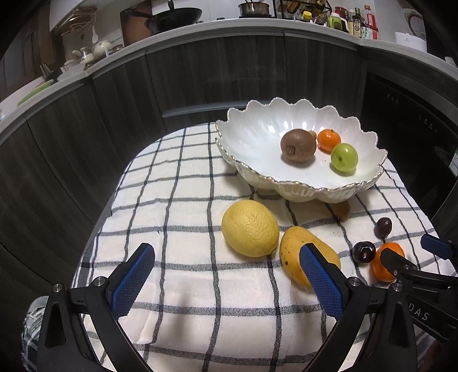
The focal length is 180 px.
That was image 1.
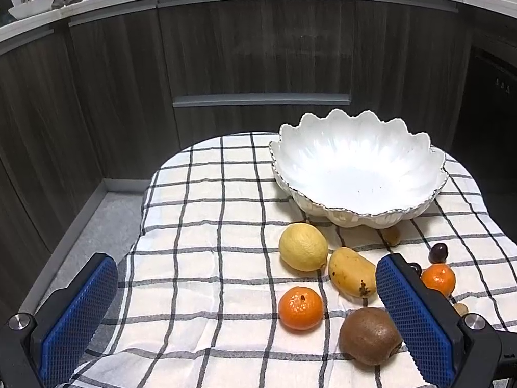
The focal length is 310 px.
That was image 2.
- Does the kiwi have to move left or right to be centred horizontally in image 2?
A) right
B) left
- B
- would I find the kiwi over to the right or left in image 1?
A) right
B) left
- A
